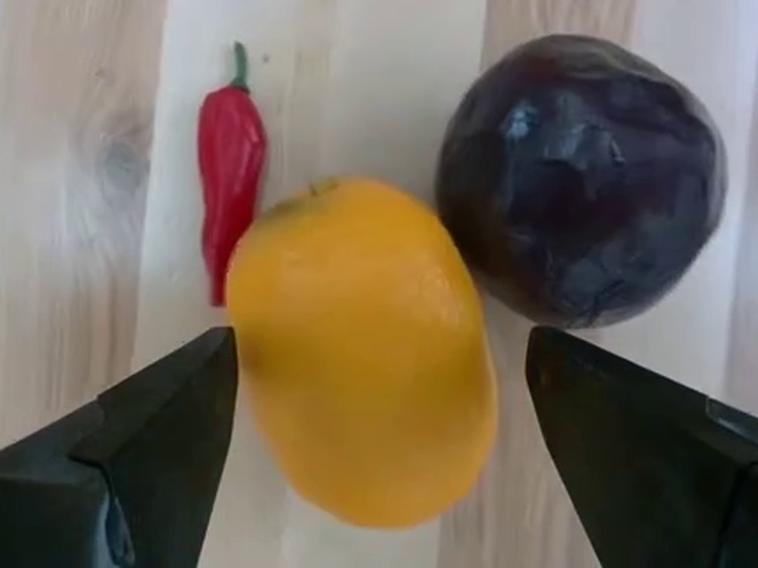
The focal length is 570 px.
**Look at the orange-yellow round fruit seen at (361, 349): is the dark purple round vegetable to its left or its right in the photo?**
right

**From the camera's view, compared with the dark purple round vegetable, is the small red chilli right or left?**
left

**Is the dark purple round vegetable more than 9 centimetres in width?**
No.

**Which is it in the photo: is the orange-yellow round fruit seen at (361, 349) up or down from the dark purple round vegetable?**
down

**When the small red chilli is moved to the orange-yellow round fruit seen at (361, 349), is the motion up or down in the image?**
down

